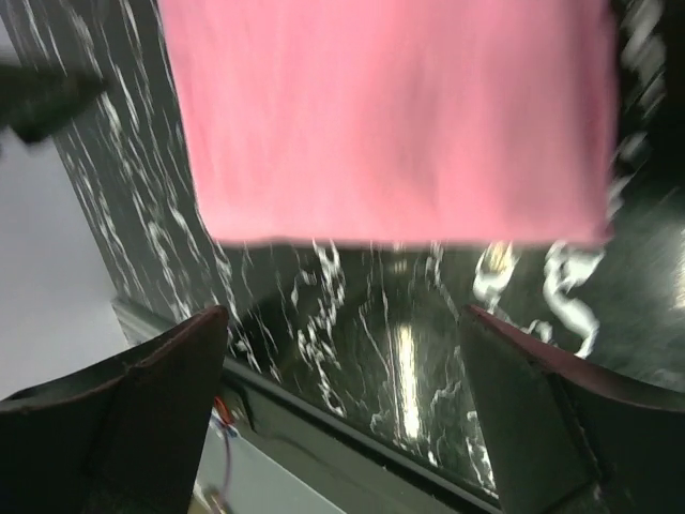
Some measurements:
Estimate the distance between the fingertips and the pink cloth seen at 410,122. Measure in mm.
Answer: 89
